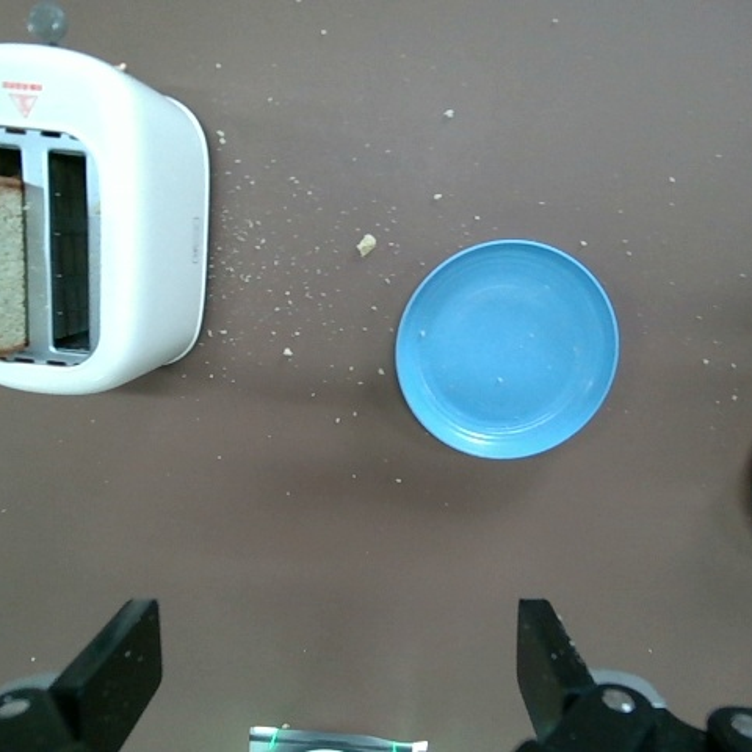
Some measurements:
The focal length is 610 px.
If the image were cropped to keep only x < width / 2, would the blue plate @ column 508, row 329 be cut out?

yes

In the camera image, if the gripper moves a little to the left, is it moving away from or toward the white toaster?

toward

